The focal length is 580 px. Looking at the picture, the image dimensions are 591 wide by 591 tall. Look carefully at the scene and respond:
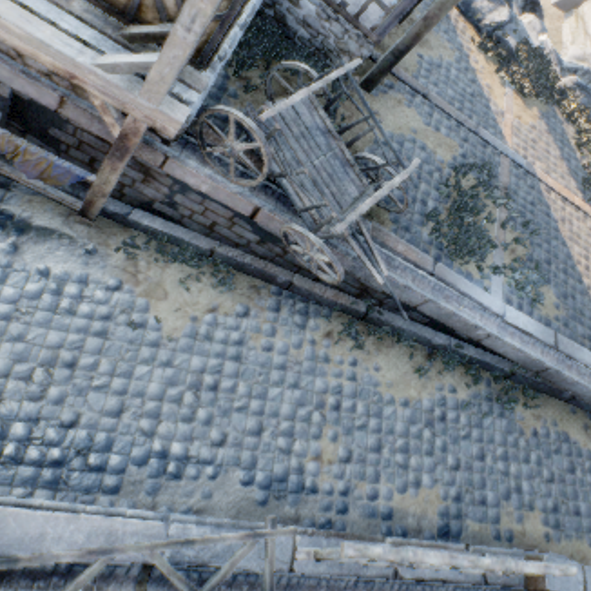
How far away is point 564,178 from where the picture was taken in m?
12.9

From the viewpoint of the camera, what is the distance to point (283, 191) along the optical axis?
813 cm

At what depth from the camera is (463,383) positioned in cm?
1082

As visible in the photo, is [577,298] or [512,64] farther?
[512,64]

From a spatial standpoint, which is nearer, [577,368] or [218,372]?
[218,372]

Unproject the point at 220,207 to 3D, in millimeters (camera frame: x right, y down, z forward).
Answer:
(-1113, -1418, 9194)

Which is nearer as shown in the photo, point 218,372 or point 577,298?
point 218,372

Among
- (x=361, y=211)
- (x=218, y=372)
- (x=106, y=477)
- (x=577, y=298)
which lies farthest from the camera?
(x=577, y=298)

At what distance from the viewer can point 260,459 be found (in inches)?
366

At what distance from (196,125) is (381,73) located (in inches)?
155

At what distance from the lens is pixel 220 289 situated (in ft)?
33.1

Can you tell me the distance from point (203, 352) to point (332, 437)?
95.9 inches

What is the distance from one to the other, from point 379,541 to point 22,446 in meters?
4.71

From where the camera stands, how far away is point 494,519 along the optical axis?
10039 millimetres

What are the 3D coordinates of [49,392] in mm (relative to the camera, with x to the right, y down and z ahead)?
(-3218, 1200, 8825)

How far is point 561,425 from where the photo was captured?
439 inches

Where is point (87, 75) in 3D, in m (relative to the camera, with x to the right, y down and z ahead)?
(-2.35, -2.57, 6.80)

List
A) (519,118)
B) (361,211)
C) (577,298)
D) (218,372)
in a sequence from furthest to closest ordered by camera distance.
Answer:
1. (519,118)
2. (577,298)
3. (218,372)
4. (361,211)

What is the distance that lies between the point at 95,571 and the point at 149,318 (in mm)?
4115

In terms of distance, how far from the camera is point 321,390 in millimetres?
9963

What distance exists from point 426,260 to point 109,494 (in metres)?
5.56

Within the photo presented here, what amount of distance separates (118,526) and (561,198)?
35.4 ft

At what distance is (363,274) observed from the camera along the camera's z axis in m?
9.27
